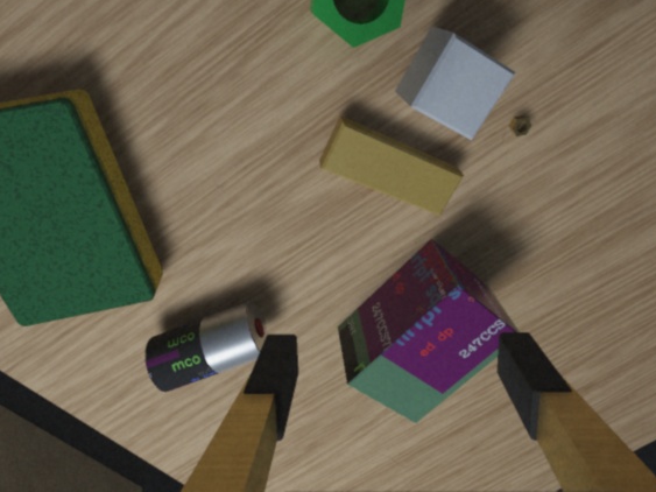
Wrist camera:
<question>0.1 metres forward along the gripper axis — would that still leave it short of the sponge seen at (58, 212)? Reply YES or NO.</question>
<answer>NO.</answer>
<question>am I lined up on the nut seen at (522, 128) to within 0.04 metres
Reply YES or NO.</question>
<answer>NO.</answer>
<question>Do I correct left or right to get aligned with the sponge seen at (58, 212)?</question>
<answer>left</answer>
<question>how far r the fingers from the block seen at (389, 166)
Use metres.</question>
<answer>0.114</answer>
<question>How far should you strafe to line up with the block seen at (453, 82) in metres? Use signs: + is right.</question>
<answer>+0.029</answer>
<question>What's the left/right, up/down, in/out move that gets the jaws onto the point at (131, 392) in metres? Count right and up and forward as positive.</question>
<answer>[-0.160, -0.105, +0.131]</answer>
